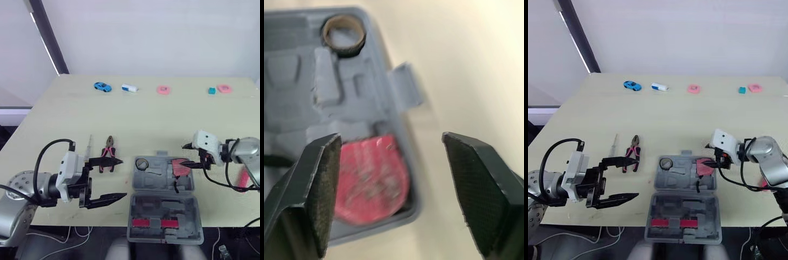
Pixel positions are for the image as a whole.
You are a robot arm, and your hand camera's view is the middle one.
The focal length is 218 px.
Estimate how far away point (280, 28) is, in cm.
19.4
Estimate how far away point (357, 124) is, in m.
0.169
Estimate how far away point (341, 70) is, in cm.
18.6
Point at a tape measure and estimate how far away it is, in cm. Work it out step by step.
Location: (372, 180)
Edges: (369, 223), (378, 136)
Apparent size = sqrt((378 - 369)^2 + (223 - 136)^2) = 87 px
True size: about 6.0 cm
Depth = focal length * true size / apparent size = 218 * 6.0 / 87 = 15.0 cm
